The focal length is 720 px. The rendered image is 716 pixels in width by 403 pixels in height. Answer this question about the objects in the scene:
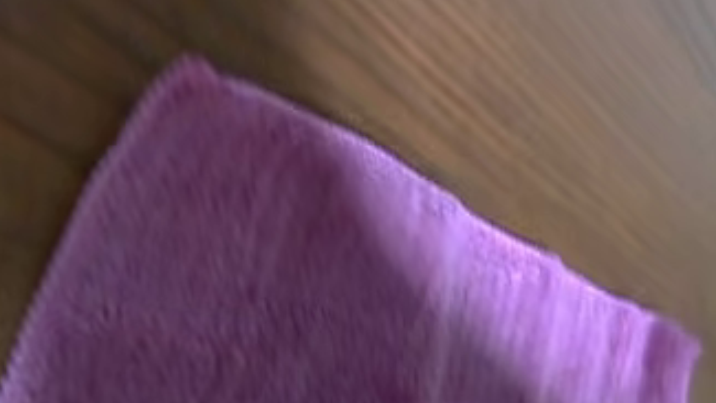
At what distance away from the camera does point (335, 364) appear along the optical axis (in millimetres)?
199

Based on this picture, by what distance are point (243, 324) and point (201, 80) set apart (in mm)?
60

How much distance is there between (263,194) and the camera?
0.18 m

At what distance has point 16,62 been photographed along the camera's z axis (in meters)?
0.14

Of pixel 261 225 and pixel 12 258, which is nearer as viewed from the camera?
pixel 12 258

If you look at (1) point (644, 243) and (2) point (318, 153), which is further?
(1) point (644, 243)

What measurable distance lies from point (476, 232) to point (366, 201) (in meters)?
0.05

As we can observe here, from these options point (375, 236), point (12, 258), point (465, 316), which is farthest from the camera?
point (465, 316)

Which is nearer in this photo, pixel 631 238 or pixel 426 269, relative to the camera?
pixel 426 269

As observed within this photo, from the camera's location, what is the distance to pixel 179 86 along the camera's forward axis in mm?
168

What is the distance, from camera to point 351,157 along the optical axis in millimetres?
203

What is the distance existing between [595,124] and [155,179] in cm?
19.9

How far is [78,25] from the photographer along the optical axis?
0.15m

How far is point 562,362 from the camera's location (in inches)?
11.01

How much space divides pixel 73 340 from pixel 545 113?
18.9cm

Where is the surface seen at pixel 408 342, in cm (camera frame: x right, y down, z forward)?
(1.6, 4.4, 21.9)

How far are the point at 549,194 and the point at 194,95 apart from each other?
0.15m

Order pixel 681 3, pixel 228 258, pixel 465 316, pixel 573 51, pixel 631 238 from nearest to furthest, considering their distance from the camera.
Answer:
1. pixel 228 258
2. pixel 465 316
3. pixel 573 51
4. pixel 631 238
5. pixel 681 3

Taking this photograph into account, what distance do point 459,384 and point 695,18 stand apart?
25.0 cm

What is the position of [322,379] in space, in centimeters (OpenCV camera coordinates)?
(-1.0, 5.0, 19.6)

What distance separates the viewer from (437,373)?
0.23m

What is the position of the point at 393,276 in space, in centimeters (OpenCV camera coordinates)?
(1.1, 2.3, 21.4)

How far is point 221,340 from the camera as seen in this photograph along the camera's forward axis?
0.572ft
